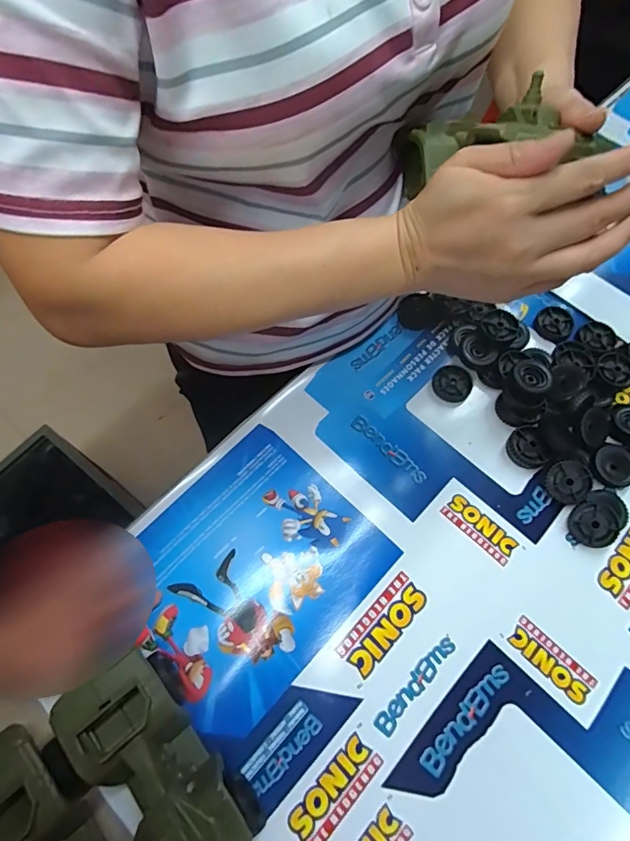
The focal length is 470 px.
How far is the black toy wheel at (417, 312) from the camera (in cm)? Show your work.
Endpoints: (396, 313), (443, 313)
Actual span ≈ 5.8 cm
Apparent span = 443 - 396 = 47 px
Depth = focal length × actual span / apparent span = 470 × 5.8 / 47 = 58.0 cm
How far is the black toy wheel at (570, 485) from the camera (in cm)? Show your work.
Endpoints: (543, 482), (592, 482)
Actual span ≈ 5.1 cm
Apparent span = 592 - 543 = 49 px
Depth = focal length × actual span / apparent span = 470 × 5.1 / 49 = 48.9 cm
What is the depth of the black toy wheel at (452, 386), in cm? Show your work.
Endpoints: (431, 384), (473, 384)
Actual span ≈ 4.9 cm
Apparent span = 473 - 431 = 42 px
Depth = focal length × actual span / apparent span = 470 × 4.9 / 42 = 54.8 cm
